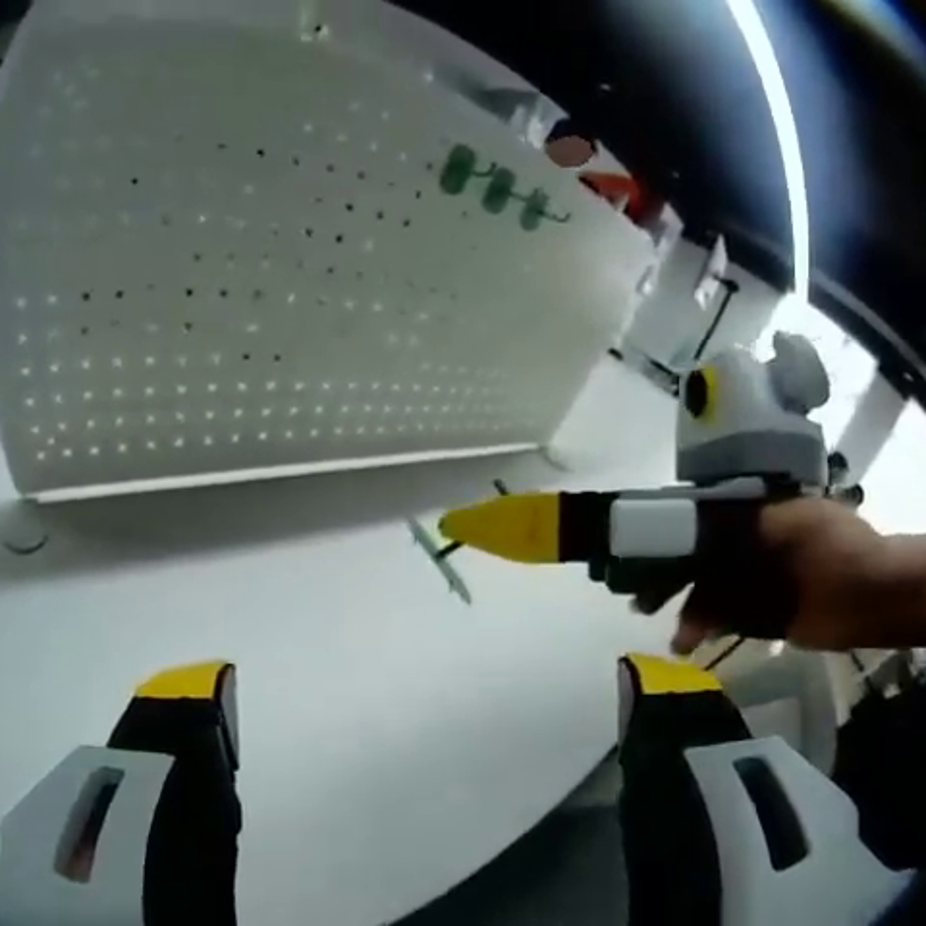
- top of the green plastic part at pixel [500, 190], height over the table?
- Its top is 33.3 cm up.
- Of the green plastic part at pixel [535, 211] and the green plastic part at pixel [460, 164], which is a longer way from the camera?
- Farther: the green plastic part at pixel [535, 211]
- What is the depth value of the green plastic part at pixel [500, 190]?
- I'd estimate 29.7 cm.
